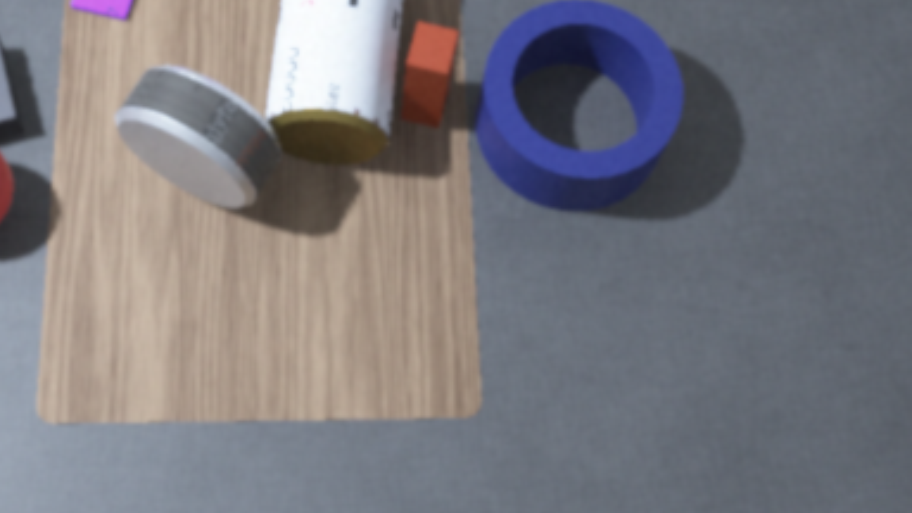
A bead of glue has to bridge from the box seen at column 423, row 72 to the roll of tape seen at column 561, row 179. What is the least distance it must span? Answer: 1.7 cm.
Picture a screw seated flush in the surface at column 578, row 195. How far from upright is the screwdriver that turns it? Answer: 90°.
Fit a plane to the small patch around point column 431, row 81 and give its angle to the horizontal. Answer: 90°.
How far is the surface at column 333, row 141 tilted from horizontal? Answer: 90°.
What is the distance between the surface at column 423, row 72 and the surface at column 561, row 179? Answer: 9.1 cm.
